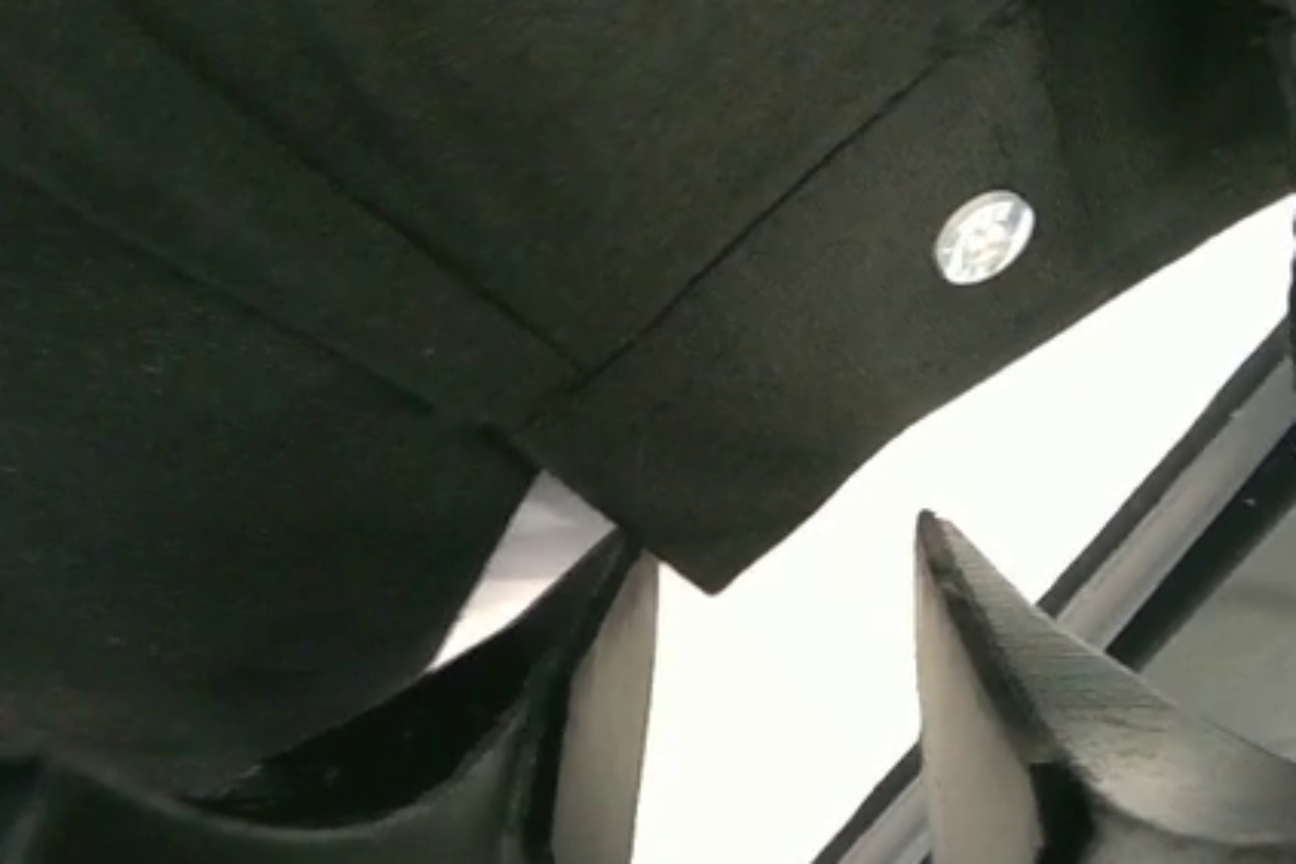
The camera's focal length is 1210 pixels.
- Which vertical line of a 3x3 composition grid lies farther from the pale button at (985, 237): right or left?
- left
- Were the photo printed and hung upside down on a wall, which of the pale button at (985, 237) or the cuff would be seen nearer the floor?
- the pale button
